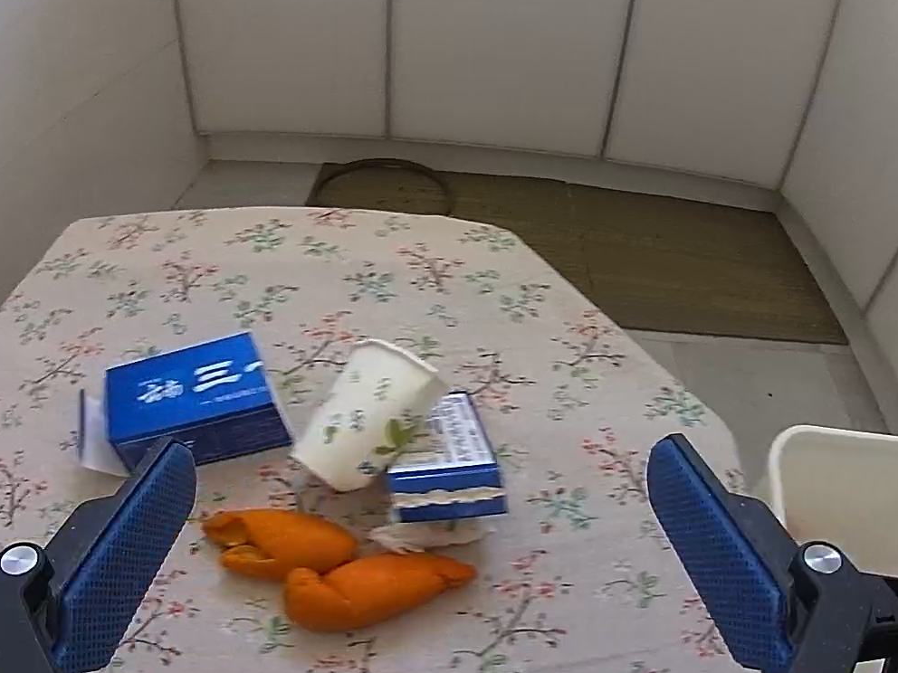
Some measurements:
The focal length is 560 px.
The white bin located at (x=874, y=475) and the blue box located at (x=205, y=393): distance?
The distance separating the white bin located at (x=874, y=475) and the blue box located at (x=205, y=393) is roughly 20.3 inches.

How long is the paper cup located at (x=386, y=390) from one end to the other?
The actual length of the paper cup located at (x=386, y=390) is close to 3.2 inches.

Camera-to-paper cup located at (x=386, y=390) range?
From where the picture was taken, the paper cup located at (x=386, y=390) is about 11.4 inches away.

